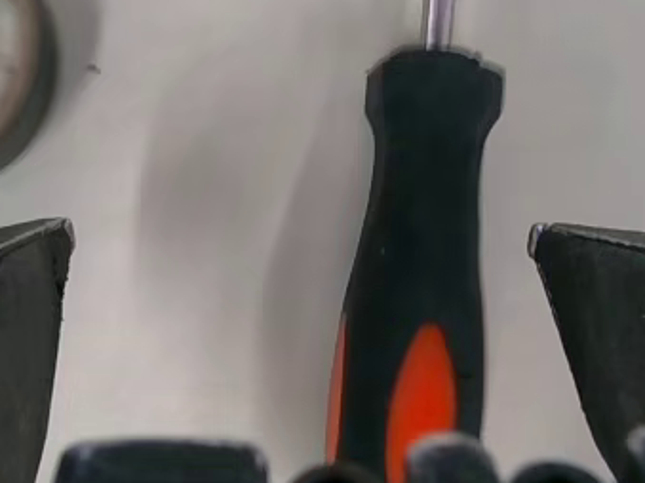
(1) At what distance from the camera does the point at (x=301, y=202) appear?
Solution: 0.139 metres.
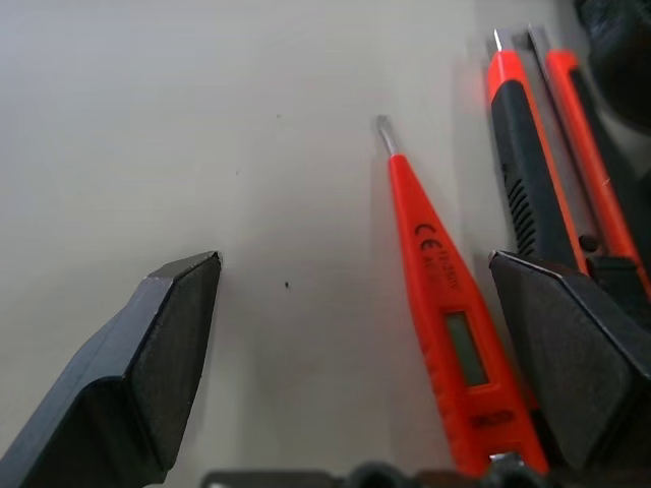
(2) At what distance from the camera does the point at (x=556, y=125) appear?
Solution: 0.123 metres.
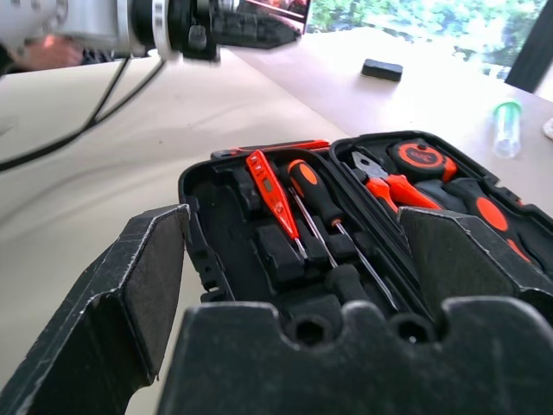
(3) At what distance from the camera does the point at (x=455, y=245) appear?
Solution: 0.073 metres.
